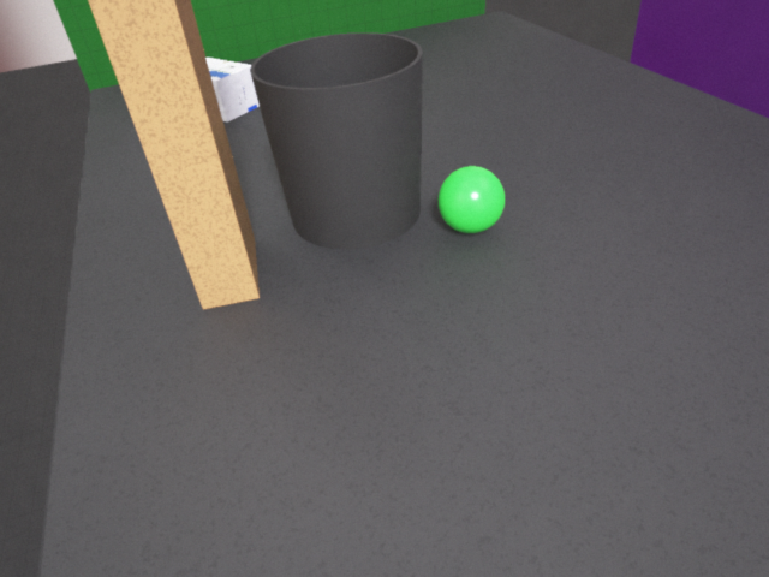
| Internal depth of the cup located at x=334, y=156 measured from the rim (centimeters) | 10 |
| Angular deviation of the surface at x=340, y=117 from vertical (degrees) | 3 |
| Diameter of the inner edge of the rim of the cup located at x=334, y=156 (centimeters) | 9 |
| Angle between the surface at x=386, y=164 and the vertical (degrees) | 3 |
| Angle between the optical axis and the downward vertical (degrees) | 51 |
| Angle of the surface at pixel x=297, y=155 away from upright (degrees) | 3 |
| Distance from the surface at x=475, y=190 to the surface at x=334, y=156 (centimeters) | 8 |
